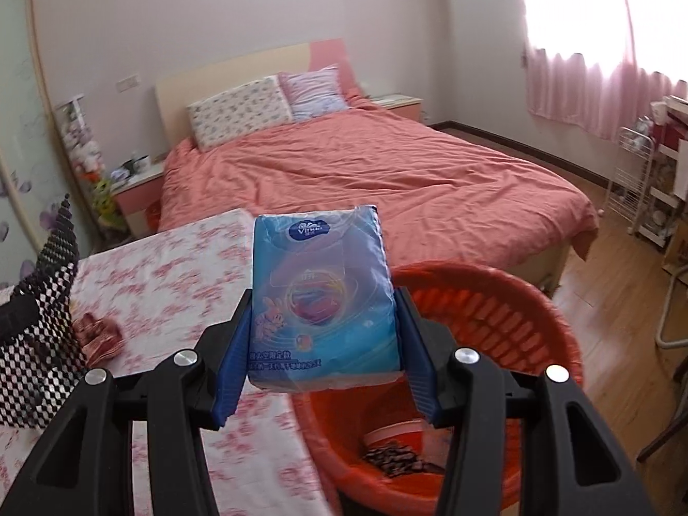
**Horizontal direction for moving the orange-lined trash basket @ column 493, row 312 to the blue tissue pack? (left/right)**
Left

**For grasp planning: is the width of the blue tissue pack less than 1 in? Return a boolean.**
False

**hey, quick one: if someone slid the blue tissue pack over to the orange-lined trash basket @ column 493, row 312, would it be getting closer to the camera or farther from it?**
Farther

